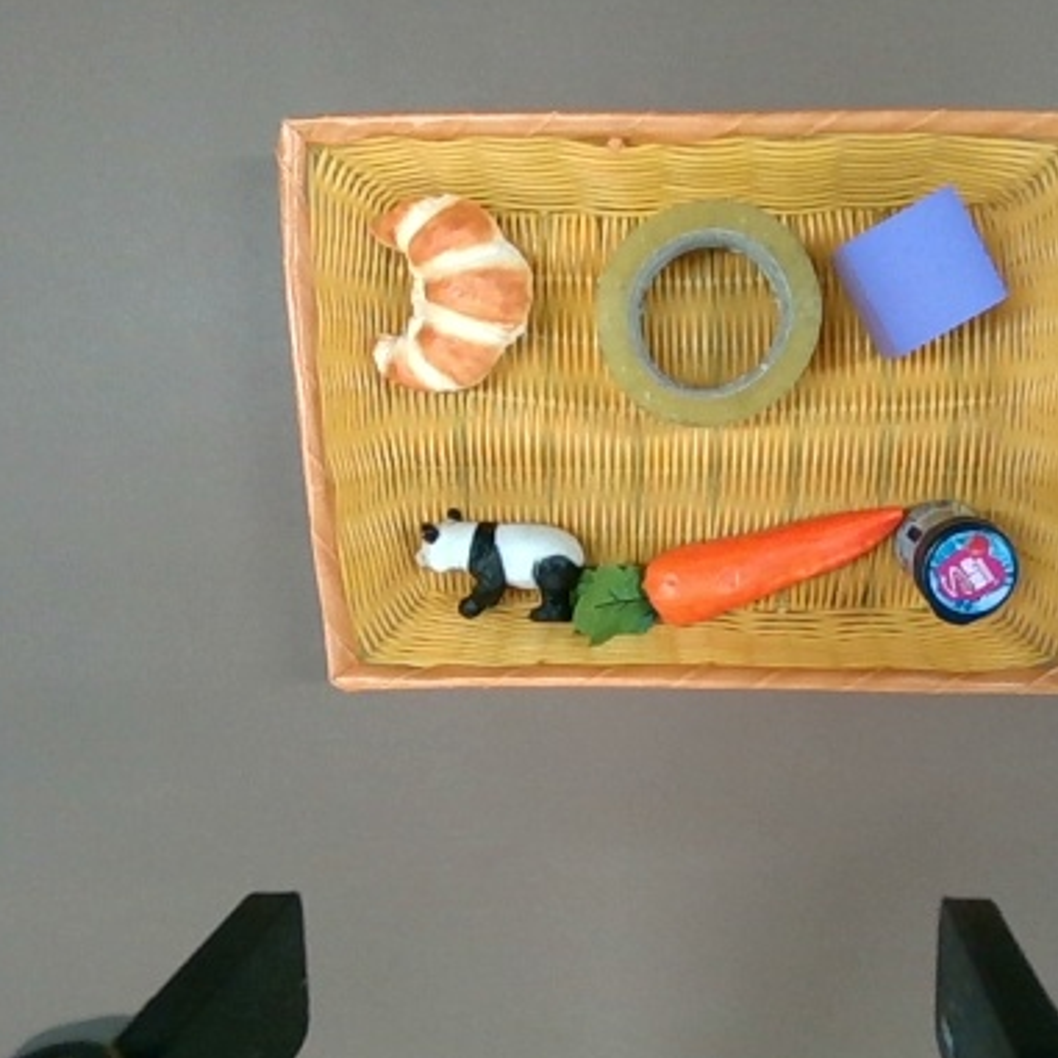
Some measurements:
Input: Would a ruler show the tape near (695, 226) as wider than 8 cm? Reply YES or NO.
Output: YES
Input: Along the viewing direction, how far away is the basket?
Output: 58.1 cm
